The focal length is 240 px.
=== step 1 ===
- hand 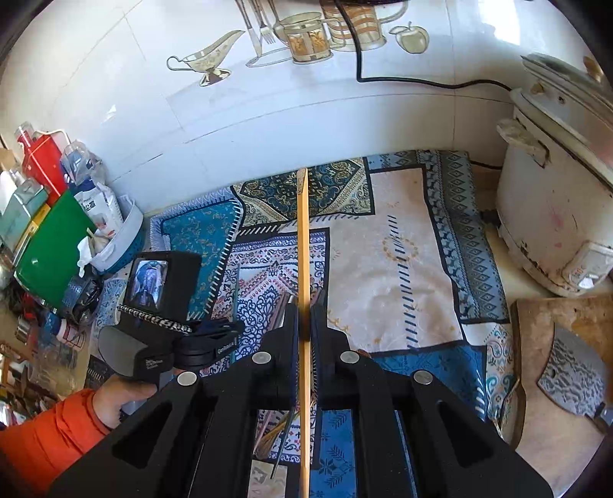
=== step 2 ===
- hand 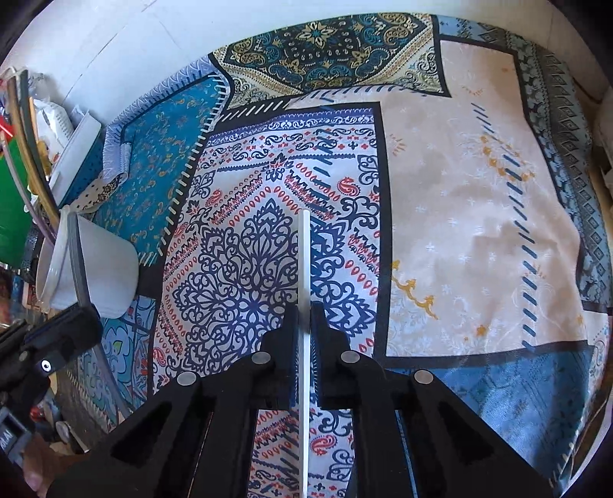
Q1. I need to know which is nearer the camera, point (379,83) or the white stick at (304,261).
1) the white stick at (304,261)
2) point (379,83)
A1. 1

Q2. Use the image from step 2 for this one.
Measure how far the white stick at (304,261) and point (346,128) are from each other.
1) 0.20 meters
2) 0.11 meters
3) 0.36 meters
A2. 2

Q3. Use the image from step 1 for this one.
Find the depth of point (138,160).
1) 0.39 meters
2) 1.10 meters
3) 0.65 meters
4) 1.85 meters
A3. 1

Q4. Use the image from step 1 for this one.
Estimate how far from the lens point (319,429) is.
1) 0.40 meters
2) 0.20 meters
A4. 2

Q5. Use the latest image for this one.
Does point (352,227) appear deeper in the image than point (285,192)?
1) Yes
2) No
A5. 2

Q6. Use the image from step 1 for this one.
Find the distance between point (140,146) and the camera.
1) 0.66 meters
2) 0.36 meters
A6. 2

